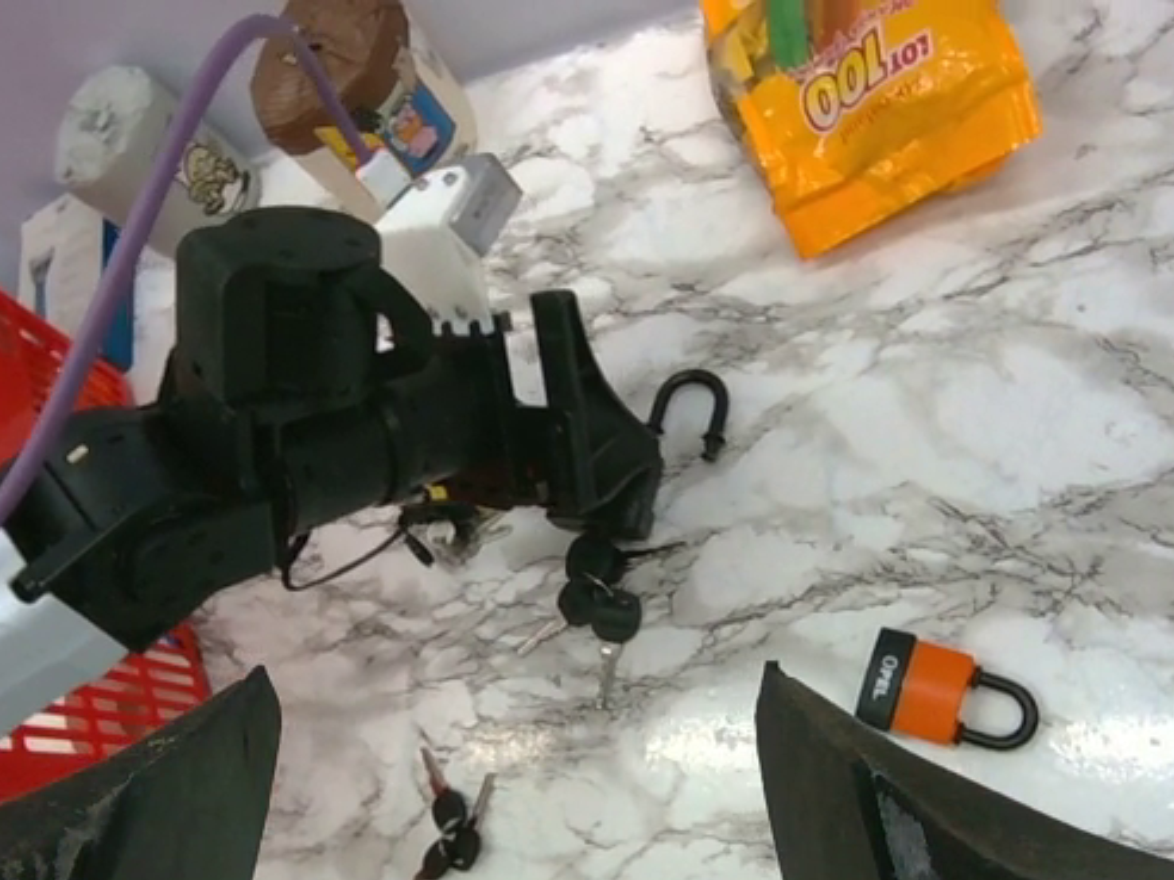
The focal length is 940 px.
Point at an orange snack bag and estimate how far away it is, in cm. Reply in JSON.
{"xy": [867, 108], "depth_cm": 45.2}
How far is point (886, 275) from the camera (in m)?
0.489
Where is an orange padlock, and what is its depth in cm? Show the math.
Position in the image: (915, 690)
Edge pixels: (869, 673), (1036, 728)
Size in the image = √((1036 − 869)² + (728 − 673)²) = 176 px
Physical size ≈ 7.3 cm
Distance from the camera = focal length × physical size / size in the image = 940 × 7.3 / 176 = 39.0 cm
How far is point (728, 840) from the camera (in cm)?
45.5
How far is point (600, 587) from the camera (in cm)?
50.9
